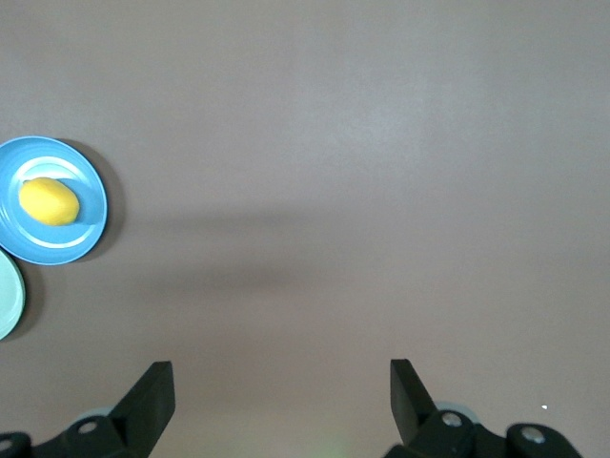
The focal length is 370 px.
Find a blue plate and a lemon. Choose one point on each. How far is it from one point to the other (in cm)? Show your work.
Blue plate: pixel (88, 235), depth ≈ 58.6 cm
Lemon: pixel (49, 201), depth ≈ 52.8 cm
Offset in the image plane ≈ 5.4 cm
Depth offset = 58.6 - 52.8 = 5.8 cm
Total distance = √(offset in the image plane² + depth offset²) = √(5.4² + 5.8²) = 7.9 cm
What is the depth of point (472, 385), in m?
0.638
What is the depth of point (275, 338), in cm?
63.0
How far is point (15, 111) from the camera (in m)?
0.568
